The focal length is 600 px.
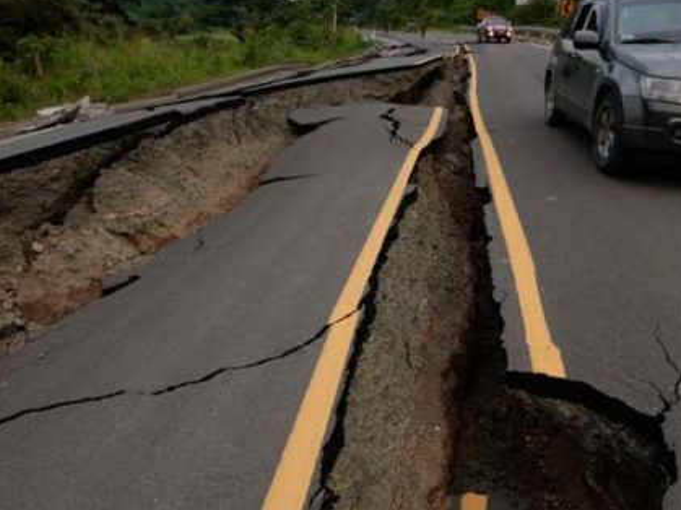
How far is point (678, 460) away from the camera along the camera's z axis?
2232 mm

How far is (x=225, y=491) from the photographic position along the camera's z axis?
2190 mm

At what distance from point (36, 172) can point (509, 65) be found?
16685 millimetres

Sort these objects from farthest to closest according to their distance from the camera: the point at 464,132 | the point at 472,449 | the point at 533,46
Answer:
the point at 533,46 > the point at 464,132 > the point at 472,449

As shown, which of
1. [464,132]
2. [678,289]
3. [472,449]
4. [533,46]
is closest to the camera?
[472,449]

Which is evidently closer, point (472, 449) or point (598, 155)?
point (472, 449)

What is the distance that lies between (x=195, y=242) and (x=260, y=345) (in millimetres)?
1947

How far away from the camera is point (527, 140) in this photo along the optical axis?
756 cm

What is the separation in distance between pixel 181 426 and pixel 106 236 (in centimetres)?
262

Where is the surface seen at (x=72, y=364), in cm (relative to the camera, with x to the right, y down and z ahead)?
(-138, 57, 317)

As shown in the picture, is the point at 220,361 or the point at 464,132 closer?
the point at 220,361

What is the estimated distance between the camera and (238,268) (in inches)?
163

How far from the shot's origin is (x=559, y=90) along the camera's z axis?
25.0 feet

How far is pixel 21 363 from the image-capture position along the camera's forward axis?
10.8ft

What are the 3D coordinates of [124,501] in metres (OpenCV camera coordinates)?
(-0.78, 0.89, 2.20)

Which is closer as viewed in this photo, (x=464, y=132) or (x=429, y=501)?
(x=429, y=501)

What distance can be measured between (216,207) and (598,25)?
14.9 ft

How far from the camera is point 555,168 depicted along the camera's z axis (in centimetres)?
619

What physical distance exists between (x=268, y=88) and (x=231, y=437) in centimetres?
731

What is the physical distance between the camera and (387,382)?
2854 millimetres

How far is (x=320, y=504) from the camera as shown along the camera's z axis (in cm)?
208

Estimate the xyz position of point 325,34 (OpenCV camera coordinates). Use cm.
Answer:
(-70, -1103, 3037)

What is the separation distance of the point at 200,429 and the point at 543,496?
4.79 ft
